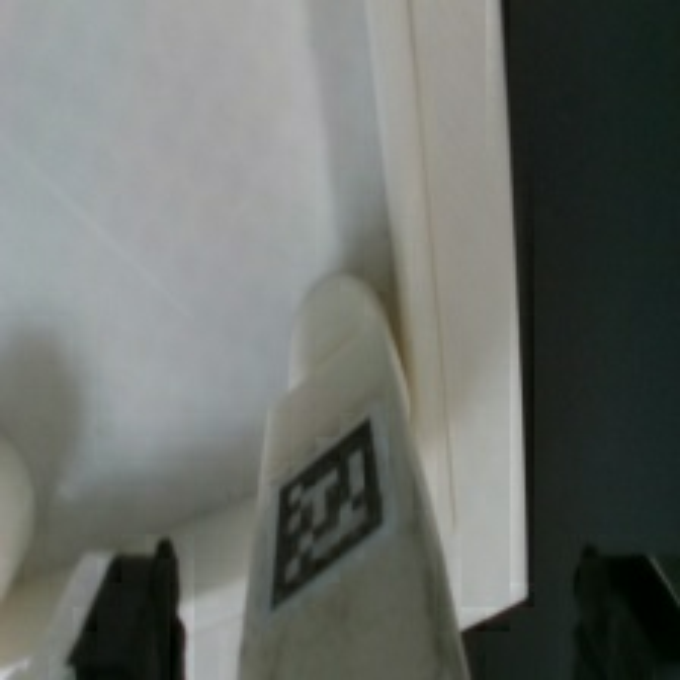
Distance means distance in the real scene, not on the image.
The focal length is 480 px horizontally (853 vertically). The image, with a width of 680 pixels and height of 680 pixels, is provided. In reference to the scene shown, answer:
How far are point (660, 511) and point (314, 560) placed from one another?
0.512ft

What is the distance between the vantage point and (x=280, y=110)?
13.5 cm

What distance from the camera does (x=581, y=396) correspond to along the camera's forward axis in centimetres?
16.4

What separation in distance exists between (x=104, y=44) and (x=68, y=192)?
0.084 feet

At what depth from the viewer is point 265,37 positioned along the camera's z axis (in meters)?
0.131

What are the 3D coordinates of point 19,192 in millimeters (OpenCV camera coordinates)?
(-89, -22, 132)

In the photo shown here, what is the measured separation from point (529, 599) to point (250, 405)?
4.33 inches

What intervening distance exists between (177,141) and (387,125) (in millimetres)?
58

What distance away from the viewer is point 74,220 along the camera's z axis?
135mm

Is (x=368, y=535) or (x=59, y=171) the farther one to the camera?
(x=59, y=171)

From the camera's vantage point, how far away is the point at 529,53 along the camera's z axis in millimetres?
141

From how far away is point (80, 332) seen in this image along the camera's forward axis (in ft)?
0.461

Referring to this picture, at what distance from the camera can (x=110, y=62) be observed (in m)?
0.128

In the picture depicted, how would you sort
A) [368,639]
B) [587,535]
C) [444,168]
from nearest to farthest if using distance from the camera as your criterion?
[368,639], [444,168], [587,535]

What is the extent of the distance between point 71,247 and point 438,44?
10.5 cm

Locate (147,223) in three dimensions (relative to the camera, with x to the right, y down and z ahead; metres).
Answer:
(-0.056, -0.018, 0.137)

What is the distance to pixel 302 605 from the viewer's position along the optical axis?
0.244ft

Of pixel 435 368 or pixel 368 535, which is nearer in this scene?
pixel 368 535

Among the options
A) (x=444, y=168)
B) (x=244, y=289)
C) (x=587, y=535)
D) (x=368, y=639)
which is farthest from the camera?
(x=587, y=535)

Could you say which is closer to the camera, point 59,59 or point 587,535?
point 59,59

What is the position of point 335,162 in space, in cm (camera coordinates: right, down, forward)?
(-0.3, -2.8, 13.9)

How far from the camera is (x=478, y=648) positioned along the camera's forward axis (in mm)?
179

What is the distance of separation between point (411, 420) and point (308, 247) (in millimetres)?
42
